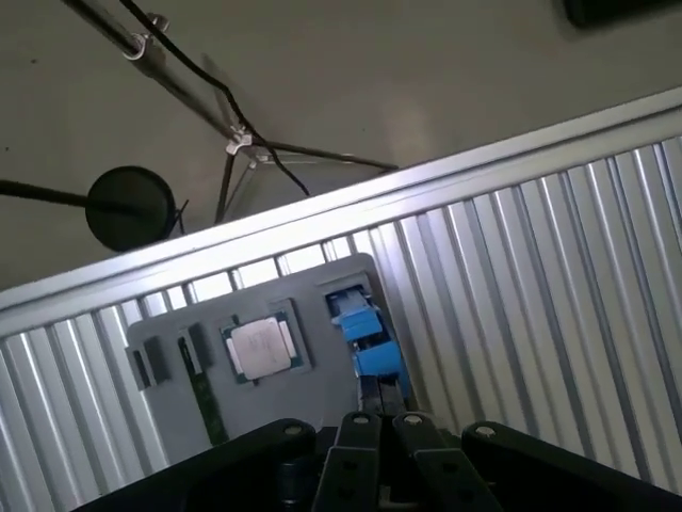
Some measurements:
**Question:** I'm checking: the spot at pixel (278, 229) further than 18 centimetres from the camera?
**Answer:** Yes.

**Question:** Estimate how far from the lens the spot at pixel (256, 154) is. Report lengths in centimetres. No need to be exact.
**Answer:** 111 centimetres.

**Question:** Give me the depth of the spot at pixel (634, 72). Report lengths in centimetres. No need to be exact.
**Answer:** 116 centimetres.

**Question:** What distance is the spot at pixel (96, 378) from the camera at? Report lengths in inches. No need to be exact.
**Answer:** 13 inches.

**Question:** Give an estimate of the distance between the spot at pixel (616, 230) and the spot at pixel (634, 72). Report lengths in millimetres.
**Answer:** 1136 millimetres.

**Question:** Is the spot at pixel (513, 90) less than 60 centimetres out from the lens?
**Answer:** No.

